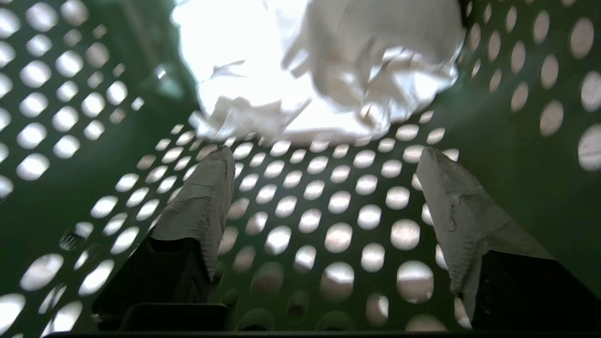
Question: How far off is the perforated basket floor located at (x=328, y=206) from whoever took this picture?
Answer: 21.7 cm

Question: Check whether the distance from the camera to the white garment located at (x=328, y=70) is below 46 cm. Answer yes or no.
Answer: yes

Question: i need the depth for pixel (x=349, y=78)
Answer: 26.1 cm

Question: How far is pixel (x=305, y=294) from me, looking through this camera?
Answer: 17.0 cm

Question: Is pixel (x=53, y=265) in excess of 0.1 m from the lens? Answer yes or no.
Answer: yes

